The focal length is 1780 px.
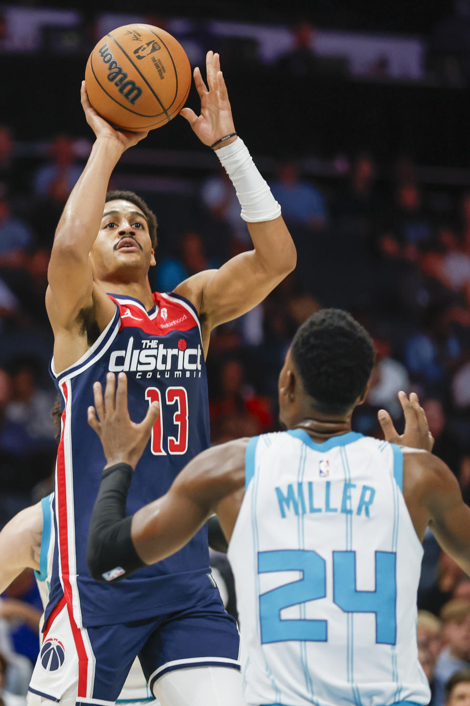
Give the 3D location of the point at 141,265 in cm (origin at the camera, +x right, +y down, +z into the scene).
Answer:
(-41, -39, 787)

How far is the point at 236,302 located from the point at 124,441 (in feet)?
8.48

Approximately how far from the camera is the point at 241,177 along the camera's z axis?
7863 mm

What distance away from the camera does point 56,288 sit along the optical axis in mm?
6828

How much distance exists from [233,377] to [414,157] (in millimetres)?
7938

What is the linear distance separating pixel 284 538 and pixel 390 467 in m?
0.39

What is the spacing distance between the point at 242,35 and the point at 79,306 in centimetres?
1845

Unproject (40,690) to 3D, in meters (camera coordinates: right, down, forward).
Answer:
(-0.72, 1.24, 6.57)

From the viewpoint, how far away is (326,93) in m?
22.8

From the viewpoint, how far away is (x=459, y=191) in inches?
973

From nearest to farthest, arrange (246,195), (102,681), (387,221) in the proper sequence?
(102,681), (246,195), (387,221)

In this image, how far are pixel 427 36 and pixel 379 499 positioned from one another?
22.5 m

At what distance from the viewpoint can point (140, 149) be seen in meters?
22.3

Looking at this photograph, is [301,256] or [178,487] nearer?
[178,487]

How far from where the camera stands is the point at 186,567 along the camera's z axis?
273 inches

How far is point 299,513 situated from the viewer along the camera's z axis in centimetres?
487

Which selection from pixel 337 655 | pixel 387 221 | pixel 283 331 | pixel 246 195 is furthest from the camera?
pixel 387 221

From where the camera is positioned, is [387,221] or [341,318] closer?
[341,318]

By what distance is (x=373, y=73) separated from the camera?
2425cm

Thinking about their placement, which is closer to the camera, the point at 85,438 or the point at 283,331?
the point at 85,438

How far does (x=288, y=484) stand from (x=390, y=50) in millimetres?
21861

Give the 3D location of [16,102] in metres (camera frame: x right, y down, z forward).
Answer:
(-2.57, -2.94, 21.02)

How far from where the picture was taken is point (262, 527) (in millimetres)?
4902
